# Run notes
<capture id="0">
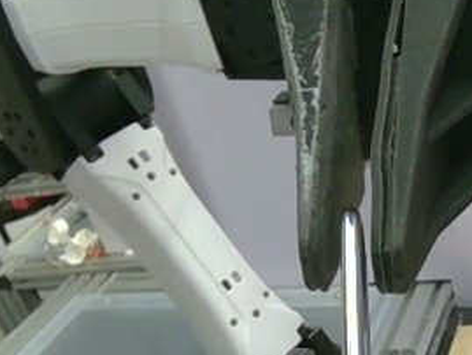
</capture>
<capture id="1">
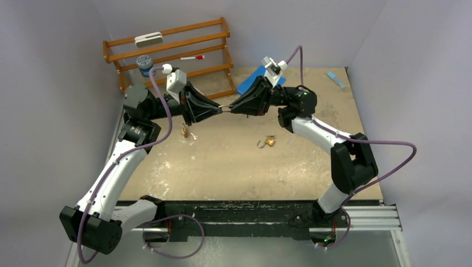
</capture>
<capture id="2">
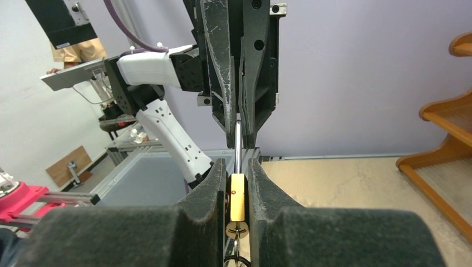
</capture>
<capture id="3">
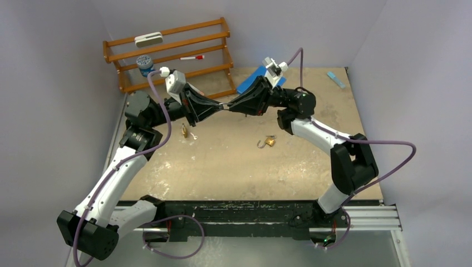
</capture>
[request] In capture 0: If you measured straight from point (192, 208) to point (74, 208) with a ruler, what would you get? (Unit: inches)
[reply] 40.2
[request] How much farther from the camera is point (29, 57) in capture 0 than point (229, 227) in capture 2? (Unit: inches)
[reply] 15.4
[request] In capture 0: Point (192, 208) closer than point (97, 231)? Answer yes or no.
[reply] yes
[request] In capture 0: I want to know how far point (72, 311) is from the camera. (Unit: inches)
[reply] 42.2
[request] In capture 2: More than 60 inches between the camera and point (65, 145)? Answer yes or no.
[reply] yes
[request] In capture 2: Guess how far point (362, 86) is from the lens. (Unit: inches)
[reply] 25.2
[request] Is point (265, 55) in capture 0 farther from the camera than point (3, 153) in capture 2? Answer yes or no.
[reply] no
